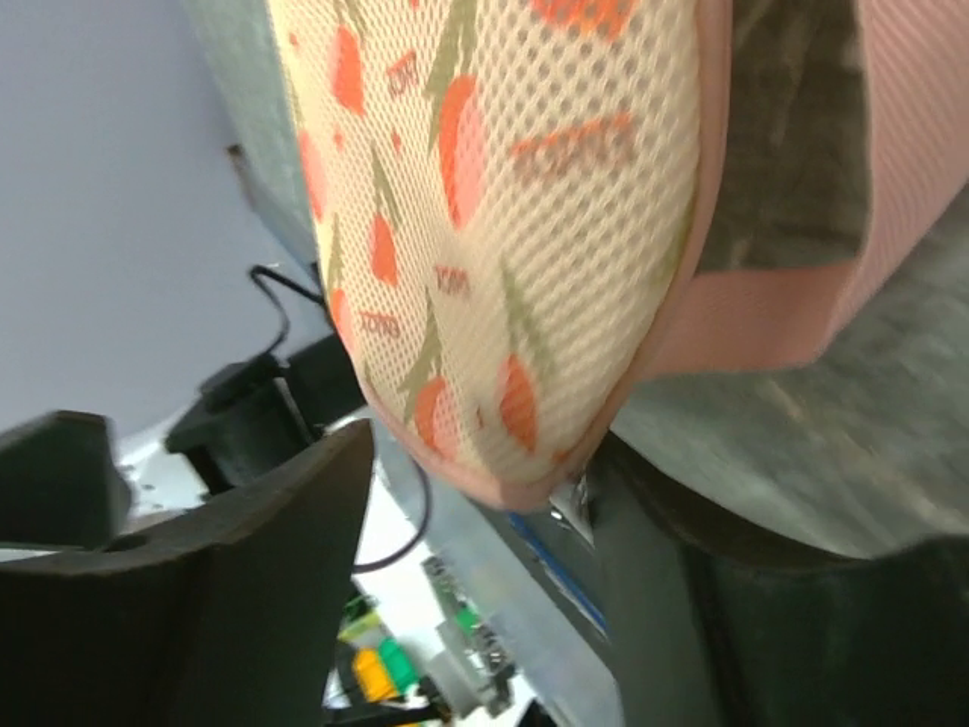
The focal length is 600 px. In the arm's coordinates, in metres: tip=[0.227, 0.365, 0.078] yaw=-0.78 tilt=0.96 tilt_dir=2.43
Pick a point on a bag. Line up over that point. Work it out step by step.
Bag: at (577, 200)
Going straight down, the gripper lands at: (479, 431)
Offset right in the image ~ 0.009 m
Offset up in the image ~ 0.069 m
Image right, in the arm's axes = (cos(yaw), sin(yaw)) = (cos(-0.78), sin(-0.78)) = (0.711, -0.703)
Image up, in the arm's axes = (-sin(yaw), cos(yaw)) = (0.703, 0.711)
Move = offset right * image right + offset up * image up = 0.009 * (0.711, -0.703) + 0.069 * (0.703, 0.711) = (0.055, 0.043) m
Goal = tip + move = (0.227, 0.365) + (0.055, 0.043) = (0.282, 0.408) m
Distance to move = sqrt(0.055**2 + 0.043**2) = 0.070 m
Already lined up (within 0.02 m)? 0.070 >= 0.02, so no
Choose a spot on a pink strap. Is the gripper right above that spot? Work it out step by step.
Pink strap: at (927, 159)
Going straight down, the gripper lands at: (479, 431)
Offset right in the image ~ 0.039 m
Offset up in the image ~ 0.080 m
Image right, in the arm's axes = (cos(yaw), sin(yaw)) = (cos(-0.78), sin(-0.78)) = (0.711, -0.703)
Image up, in the arm's axes = (-sin(yaw), cos(yaw)) = (0.703, 0.711)
Move = offset right * image right + offset up * image up = 0.039 * (0.711, -0.703) + 0.080 * (0.703, 0.711) = (0.084, 0.029) m
Goal = tip + move = (0.227, 0.365) + (0.084, 0.029) = (0.311, 0.394) m
Distance to move = sqrt(0.084**2 + 0.029**2) = 0.089 m
Lined up (within 0.02 m)? 0.089 >= 0.02, so no
